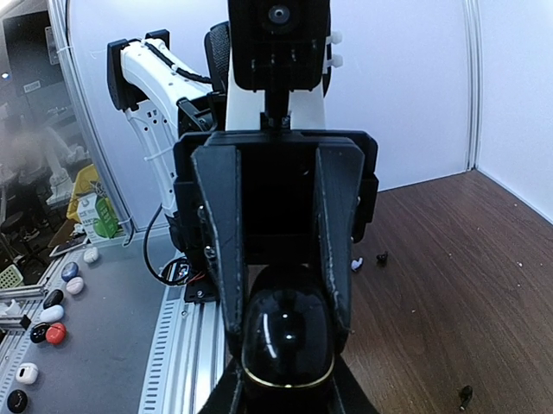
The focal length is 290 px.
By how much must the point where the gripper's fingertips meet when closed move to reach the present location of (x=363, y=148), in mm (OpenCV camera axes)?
(40, -83, 51)

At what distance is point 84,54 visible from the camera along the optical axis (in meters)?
0.514

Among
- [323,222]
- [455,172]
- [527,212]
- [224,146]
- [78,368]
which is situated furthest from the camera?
[455,172]

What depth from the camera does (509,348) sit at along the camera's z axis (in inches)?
11.17

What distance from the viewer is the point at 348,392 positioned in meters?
0.064

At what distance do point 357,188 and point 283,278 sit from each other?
45mm

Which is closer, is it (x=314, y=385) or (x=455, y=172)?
(x=314, y=385)

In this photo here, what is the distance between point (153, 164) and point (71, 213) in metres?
0.629

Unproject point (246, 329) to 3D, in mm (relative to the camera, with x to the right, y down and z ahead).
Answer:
(-9, 33, 74)

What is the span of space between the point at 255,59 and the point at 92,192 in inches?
31.34

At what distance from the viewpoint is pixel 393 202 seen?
0.657m

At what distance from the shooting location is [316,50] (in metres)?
0.102

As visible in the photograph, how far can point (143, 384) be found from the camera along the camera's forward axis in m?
0.347

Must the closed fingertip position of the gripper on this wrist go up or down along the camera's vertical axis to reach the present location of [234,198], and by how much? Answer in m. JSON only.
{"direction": "up", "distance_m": 0.057}

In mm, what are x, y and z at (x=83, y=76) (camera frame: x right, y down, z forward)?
(-467, -306, 538)

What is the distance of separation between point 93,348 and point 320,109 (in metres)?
0.540

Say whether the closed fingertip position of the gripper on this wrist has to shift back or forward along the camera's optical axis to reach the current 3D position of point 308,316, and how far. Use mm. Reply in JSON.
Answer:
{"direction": "back", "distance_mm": 21}

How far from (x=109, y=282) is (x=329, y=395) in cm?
65.8

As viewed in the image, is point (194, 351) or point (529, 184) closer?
point (194, 351)

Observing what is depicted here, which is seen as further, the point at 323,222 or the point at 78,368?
the point at 78,368

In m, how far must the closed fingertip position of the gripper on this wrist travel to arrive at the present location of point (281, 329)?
0.033

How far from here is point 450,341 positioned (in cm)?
33.0

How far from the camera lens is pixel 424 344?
0.338 m

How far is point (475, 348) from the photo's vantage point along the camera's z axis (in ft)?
1.004

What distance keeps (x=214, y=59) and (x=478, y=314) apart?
469 mm

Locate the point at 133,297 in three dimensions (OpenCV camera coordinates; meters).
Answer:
(-0.296, 0.187, 0.519)

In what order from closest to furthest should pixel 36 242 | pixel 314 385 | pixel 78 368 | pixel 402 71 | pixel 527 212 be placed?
1. pixel 314 385
2. pixel 78 368
3. pixel 527 212
4. pixel 402 71
5. pixel 36 242
